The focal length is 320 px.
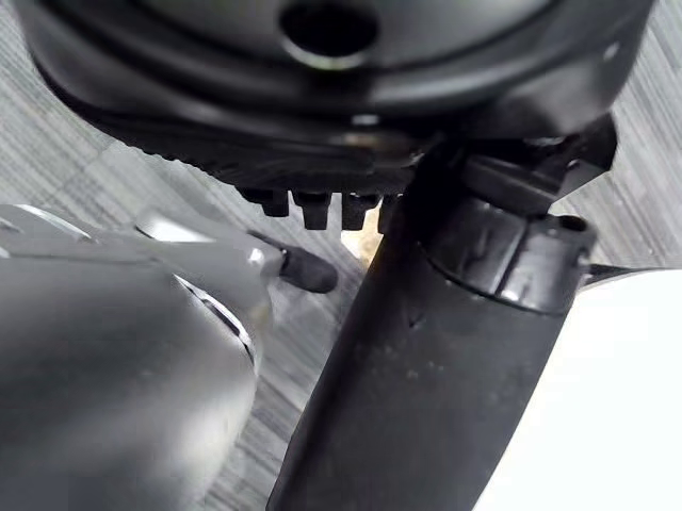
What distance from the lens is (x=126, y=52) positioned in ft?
0.14

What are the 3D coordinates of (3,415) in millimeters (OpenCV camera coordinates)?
(-91, 37, 80)

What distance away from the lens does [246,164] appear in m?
0.07

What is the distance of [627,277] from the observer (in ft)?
1.00

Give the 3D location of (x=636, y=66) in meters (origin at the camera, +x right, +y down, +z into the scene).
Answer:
(0.586, -0.432, 0.646)

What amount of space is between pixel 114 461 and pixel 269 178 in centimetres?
10.0

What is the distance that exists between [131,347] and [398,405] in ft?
0.38

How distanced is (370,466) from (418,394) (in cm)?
2.0

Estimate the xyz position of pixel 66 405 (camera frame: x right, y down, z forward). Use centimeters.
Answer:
(-8.6, 3.9, 9.5)

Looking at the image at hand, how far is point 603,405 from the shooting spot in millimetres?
341

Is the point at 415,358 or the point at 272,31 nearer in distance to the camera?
the point at 272,31

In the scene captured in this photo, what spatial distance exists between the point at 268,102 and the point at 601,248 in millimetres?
876

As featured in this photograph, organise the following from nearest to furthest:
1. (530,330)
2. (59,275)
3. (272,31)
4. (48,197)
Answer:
1. (272,31)
2. (530,330)
3. (59,275)
4. (48,197)

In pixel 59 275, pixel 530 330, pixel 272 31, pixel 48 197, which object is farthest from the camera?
pixel 48 197

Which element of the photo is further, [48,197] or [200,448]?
[48,197]

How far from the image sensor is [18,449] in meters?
0.08

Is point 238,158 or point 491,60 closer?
point 491,60

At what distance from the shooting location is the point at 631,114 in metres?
0.66

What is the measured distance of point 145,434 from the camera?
0.373 feet

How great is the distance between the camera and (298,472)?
0.07 meters

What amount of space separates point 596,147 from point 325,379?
0.07 metres

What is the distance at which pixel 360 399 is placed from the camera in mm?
67

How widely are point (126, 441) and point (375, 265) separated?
105mm
